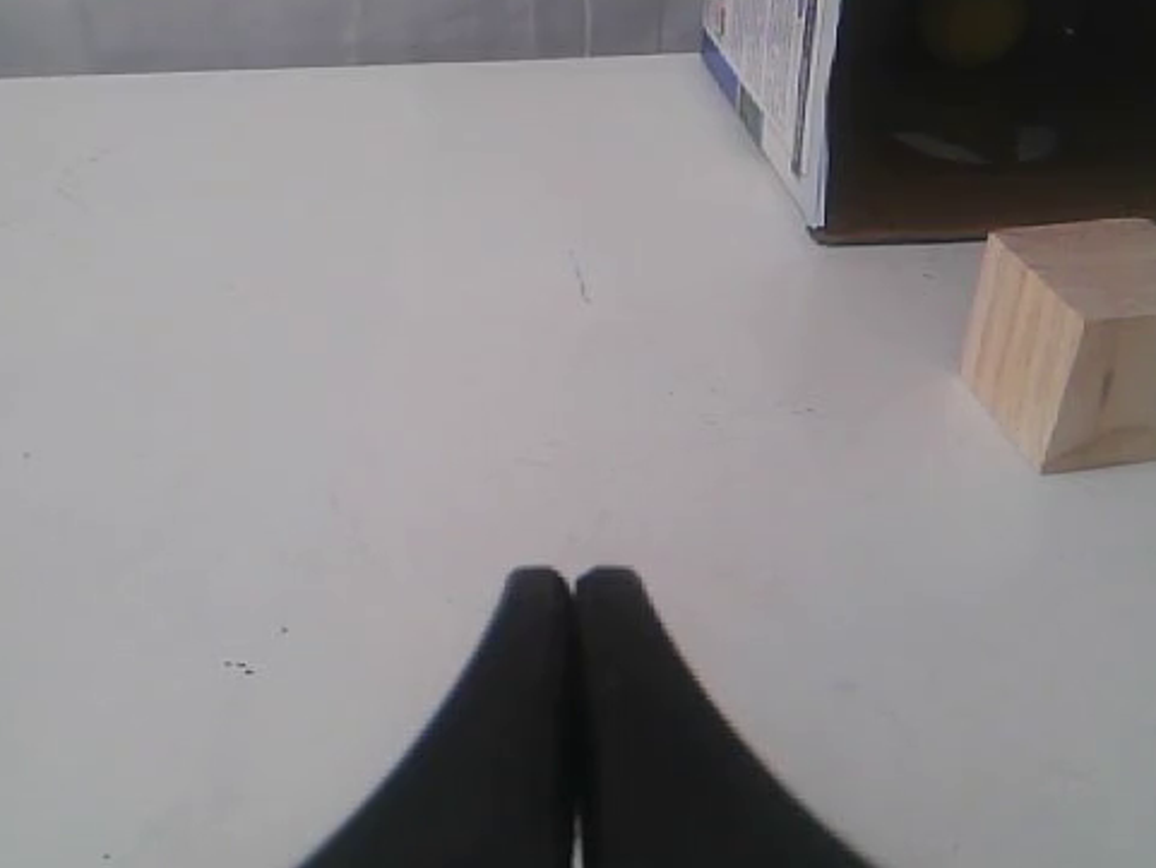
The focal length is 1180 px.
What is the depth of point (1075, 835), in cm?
27.3
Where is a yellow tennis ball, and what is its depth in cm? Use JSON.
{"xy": [972, 13], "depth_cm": 45.2}
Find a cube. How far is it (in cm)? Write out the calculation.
Position in the image: (1104, 342)
Edge pixels: (1097, 221), (1119, 463)
Size in the image = √((1119 - 1097)² + (463 - 221)²) = 243 px
Physical size ≈ 8.1 cm
Depth = focal length × physical size / size in the image = 1180 × 8.1 / 243 = 39.3 cm
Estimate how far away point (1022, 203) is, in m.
0.522
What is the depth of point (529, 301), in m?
0.465
